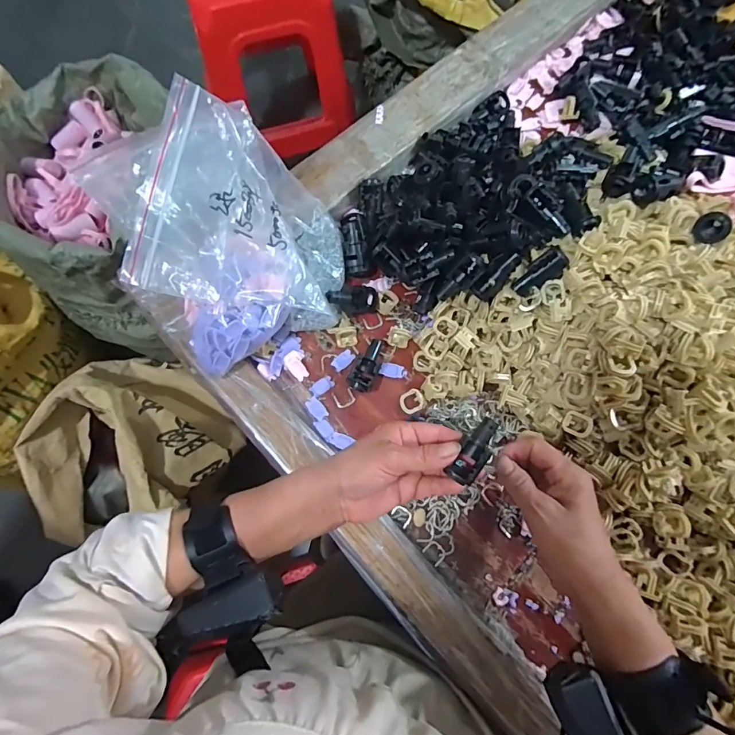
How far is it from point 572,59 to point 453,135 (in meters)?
0.213

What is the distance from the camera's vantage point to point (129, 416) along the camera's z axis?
685mm

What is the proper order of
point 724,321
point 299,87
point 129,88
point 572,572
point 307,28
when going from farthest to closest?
point 299,87
point 307,28
point 129,88
point 724,321
point 572,572

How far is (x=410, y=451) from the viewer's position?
32.2 cm

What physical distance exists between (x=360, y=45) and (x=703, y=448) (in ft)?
4.143

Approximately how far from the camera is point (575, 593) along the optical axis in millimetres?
301

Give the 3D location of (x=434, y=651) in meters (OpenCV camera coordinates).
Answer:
(0.057, 0.243, 0.374)

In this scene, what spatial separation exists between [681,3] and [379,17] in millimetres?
726

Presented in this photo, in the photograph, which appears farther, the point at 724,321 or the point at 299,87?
the point at 299,87

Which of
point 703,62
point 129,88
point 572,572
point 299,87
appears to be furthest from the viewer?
point 299,87

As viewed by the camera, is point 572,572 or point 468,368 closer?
point 572,572

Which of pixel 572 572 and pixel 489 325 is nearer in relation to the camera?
pixel 572 572

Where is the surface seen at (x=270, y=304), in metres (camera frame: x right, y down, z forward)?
(-0.091, -0.060, 0.412)

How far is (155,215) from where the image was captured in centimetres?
34.2

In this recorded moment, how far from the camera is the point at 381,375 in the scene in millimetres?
448

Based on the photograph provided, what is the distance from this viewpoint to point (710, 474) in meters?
0.378

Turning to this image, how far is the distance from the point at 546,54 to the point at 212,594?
0.694 metres

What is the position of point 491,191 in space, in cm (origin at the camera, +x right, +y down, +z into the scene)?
(13.4, -19.0, 47.2)

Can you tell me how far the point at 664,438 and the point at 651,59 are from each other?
474 millimetres

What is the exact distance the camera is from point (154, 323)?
1.481ft

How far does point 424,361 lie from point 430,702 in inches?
11.49

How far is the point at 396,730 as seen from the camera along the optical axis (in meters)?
0.247

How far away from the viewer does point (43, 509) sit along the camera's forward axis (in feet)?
2.341
